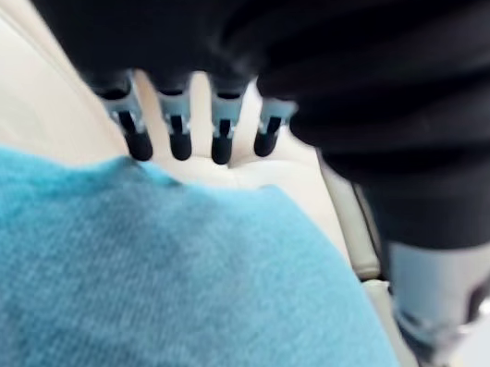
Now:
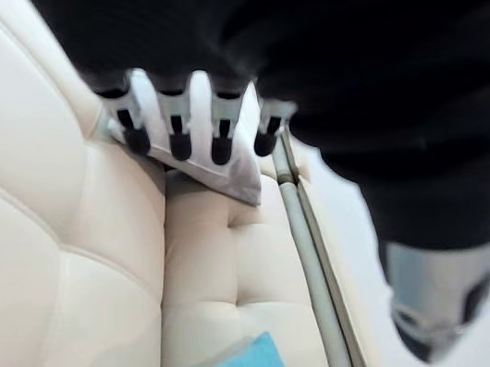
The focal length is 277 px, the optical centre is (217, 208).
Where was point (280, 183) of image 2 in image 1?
hidden
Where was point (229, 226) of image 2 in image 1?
hidden
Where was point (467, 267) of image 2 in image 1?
on the gripper
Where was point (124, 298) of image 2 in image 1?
[35, 63]
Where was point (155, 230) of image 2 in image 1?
hidden
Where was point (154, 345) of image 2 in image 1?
hidden
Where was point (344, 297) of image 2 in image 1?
hidden
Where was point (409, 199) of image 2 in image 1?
on the gripper
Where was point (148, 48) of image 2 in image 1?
on the gripper
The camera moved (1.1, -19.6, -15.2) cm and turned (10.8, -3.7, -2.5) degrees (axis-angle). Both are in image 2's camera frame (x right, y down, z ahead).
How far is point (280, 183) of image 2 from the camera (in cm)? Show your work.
Match in image 1: hidden, so can't triangulate
Depth: about 86.2 cm
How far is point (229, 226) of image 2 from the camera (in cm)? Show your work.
Match in image 1: hidden, so can't triangulate
Depth: about 65.5 cm
